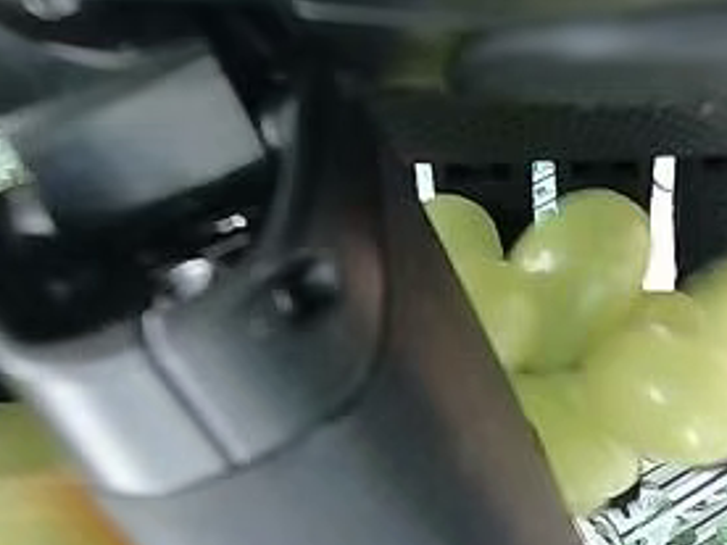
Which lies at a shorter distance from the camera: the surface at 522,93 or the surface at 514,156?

The surface at 522,93.

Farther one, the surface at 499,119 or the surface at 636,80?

The surface at 499,119.

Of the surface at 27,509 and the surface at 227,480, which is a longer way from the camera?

The surface at 27,509.

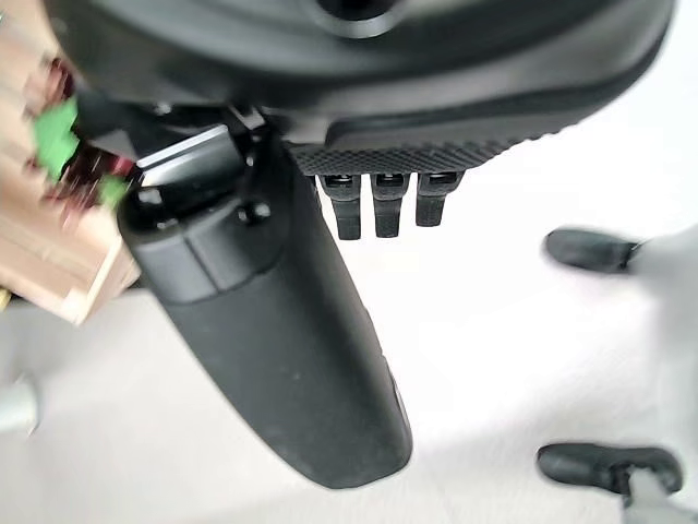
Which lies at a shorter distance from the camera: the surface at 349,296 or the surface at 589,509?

The surface at 349,296.

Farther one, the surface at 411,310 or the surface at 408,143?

The surface at 411,310.

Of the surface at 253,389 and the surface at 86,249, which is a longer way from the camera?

The surface at 86,249.

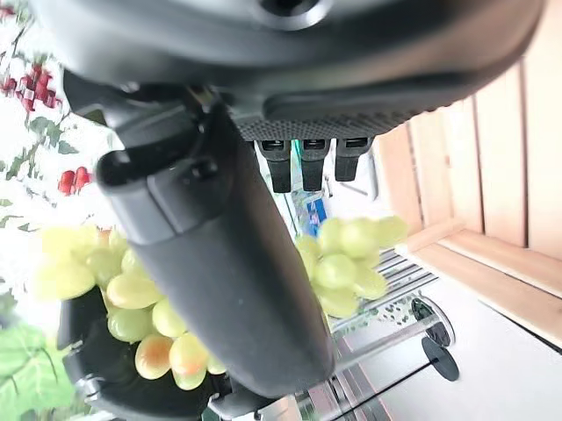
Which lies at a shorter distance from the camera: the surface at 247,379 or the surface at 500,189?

The surface at 247,379.

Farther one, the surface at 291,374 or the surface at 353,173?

The surface at 353,173.

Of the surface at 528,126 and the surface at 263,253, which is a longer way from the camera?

The surface at 528,126.

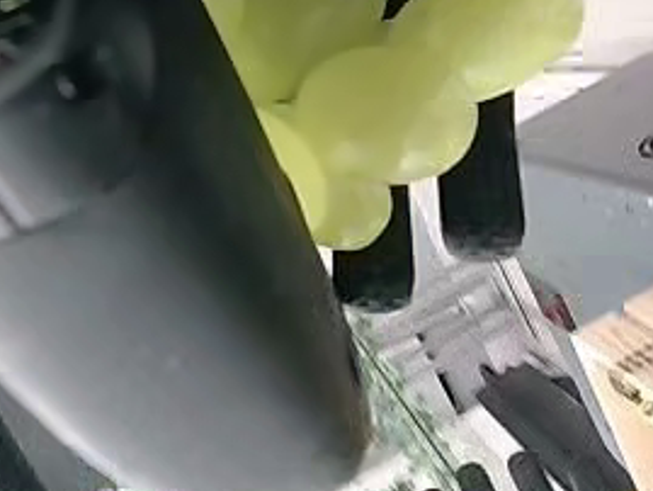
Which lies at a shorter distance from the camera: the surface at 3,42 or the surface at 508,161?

The surface at 3,42.

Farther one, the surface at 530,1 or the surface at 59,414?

The surface at 530,1.

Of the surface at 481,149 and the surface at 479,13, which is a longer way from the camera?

The surface at 481,149.

